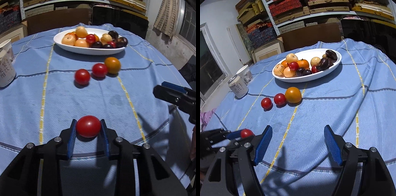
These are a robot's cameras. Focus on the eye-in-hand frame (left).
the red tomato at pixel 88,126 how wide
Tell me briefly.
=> Somewhere near 30 millimeters.
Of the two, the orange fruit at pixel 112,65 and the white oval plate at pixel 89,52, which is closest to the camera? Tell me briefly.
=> Closer: the orange fruit
